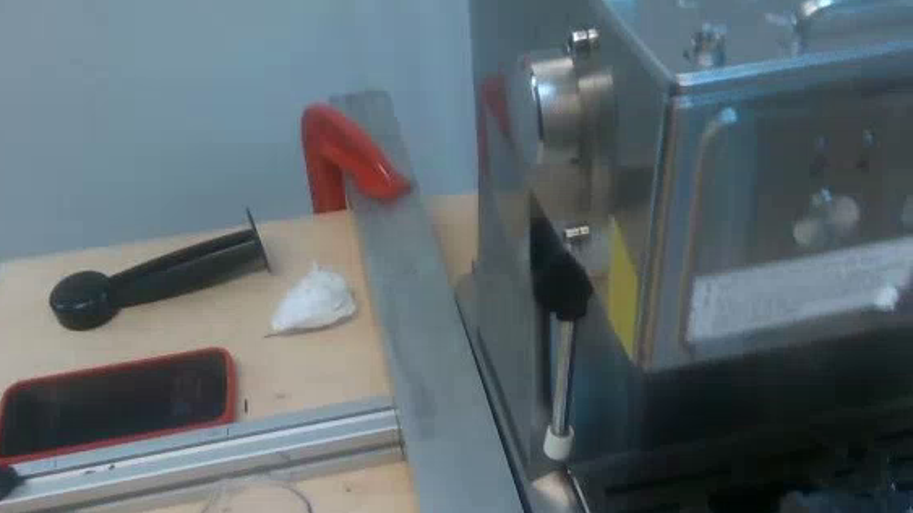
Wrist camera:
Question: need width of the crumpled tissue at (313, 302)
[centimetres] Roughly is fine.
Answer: About 5 cm

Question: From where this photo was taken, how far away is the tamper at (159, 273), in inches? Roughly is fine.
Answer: About 28 in

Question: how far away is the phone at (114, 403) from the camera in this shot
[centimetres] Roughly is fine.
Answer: About 63 cm

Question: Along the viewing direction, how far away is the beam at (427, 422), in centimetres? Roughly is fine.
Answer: About 54 cm

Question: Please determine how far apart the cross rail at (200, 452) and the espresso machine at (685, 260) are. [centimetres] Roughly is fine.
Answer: About 36 cm

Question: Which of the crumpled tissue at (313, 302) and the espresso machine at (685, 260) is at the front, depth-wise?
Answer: The espresso machine

